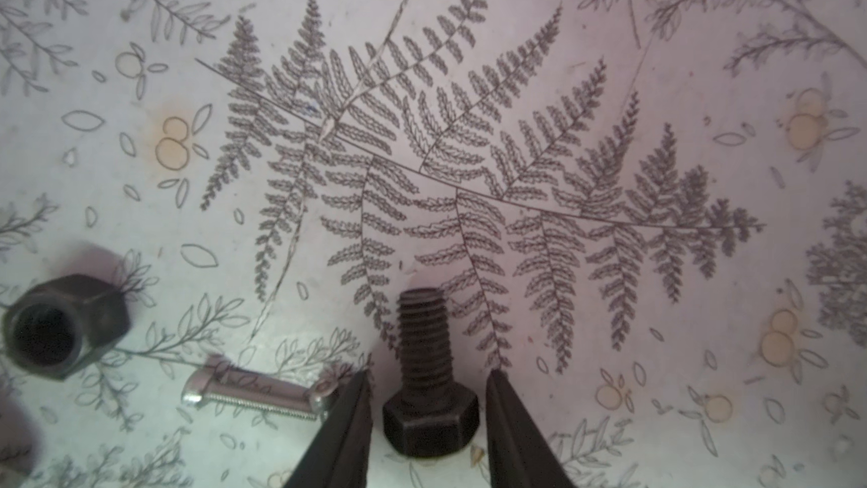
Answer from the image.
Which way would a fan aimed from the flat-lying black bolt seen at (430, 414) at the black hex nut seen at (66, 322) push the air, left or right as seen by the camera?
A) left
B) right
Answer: A
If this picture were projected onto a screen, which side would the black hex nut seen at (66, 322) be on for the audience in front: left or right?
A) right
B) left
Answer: B
